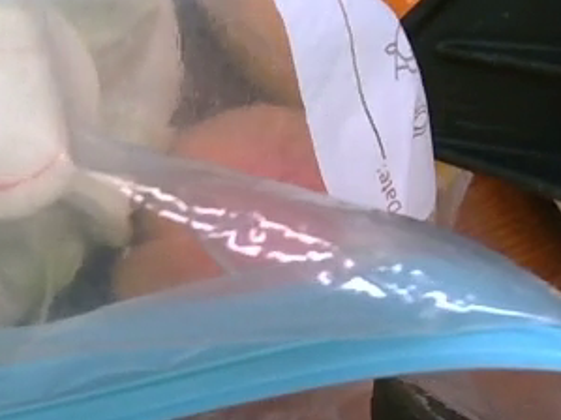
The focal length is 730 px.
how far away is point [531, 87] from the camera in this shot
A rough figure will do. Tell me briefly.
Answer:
Estimated at 0.15 metres.
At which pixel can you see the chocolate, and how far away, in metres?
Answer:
The camera can't see the chocolate from here.
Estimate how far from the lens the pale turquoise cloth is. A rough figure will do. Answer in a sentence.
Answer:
I don't see the pale turquoise cloth anywhere in the frame.
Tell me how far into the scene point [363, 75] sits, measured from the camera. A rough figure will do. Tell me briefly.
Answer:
0.14 metres from the camera.
